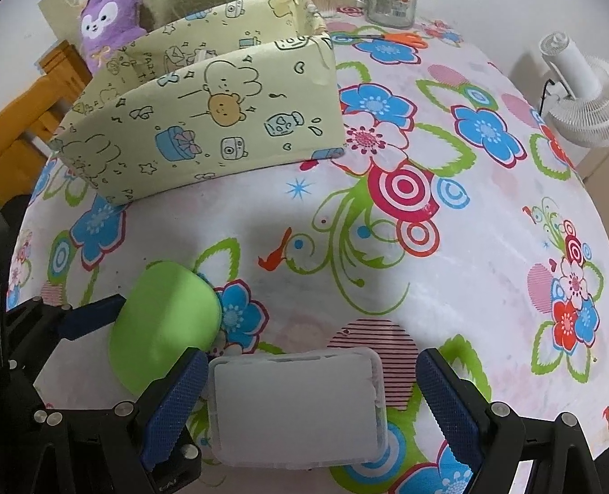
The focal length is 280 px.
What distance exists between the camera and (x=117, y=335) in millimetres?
148

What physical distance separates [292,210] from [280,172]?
3.6 centimetres

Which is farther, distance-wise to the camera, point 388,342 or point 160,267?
point 160,267

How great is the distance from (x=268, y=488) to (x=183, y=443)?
7.3cm

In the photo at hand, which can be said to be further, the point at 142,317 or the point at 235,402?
the point at 142,317

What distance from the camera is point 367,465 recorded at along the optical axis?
11.4cm

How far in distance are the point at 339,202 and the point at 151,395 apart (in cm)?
15.5

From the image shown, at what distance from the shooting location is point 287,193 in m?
0.190

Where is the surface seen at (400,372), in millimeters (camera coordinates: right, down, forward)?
(53, 69, 135)

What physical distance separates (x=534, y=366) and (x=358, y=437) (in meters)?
0.131

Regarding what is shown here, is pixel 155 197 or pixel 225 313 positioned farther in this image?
pixel 155 197

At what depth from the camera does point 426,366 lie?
0.096 meters

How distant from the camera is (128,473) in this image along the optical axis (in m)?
0.038

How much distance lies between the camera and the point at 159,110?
130 mm

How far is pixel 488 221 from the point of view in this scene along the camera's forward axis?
16.7cm

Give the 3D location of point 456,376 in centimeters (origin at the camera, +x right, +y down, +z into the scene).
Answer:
(5.4, 4.5, 8.0)

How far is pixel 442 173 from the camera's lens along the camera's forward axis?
0.613 feet
